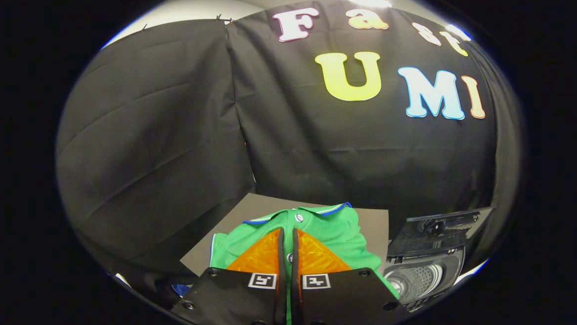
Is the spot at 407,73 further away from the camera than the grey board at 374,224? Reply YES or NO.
YES
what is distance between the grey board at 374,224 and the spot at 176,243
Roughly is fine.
91 cm
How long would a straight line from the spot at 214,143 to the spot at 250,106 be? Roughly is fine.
30 cm
